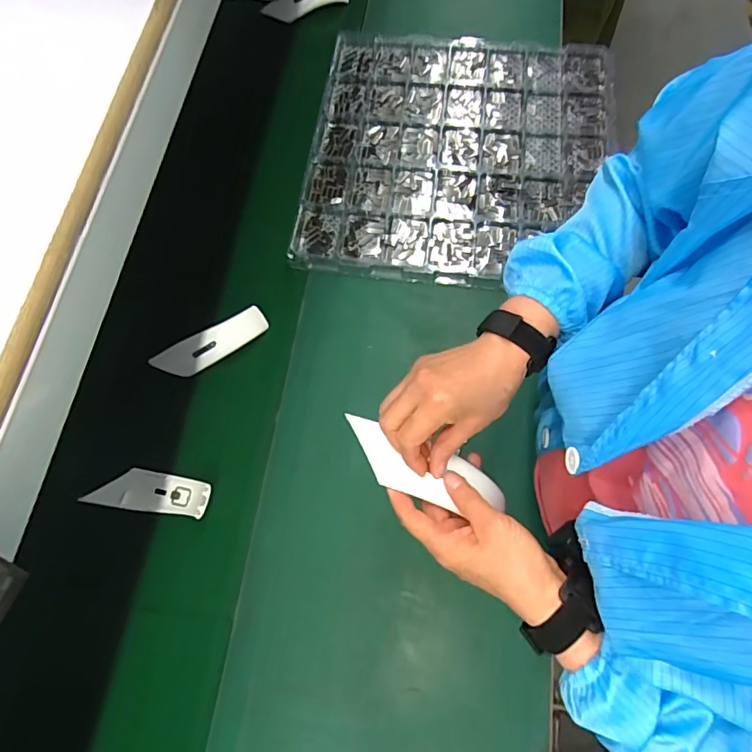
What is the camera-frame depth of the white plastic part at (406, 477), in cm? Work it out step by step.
Edge pixels: (359, 442), (505, 505)
Real size across the line of sight ≈ 14.0 cm
Size in the image = √((505 − 359)² + (505 − 442)²) = 159 px
Focal length ≈ 480 px
Distance = focal length × real size ÷ size in the image = 480 × 14.0 ÷ 159 = 42.3 cm
